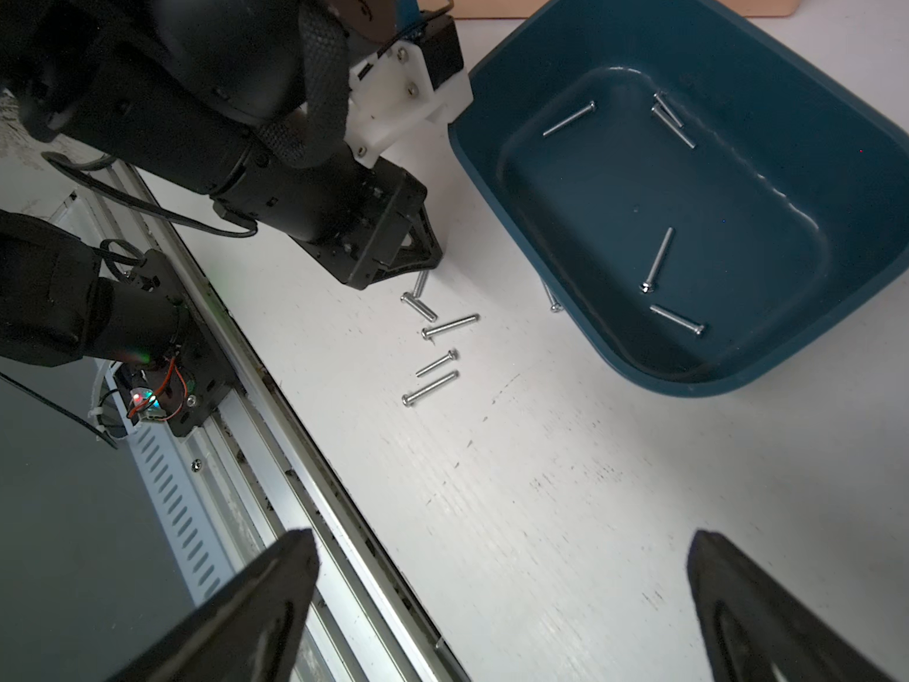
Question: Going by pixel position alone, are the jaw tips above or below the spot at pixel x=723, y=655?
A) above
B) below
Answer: A) above

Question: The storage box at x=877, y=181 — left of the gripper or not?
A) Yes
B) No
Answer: B) No

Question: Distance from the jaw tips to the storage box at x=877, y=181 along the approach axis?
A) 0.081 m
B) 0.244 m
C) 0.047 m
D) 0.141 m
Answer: D) 0.141 m

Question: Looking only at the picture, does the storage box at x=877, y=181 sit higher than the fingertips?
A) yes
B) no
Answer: A) yes

